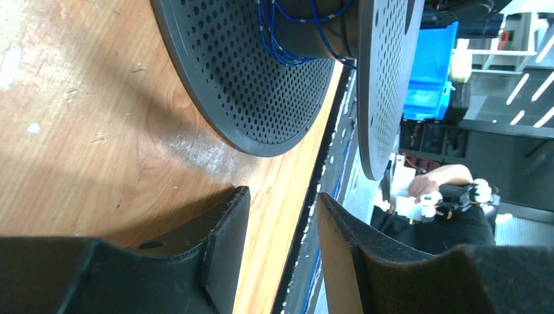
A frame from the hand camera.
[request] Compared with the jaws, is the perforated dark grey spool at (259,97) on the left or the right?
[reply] left
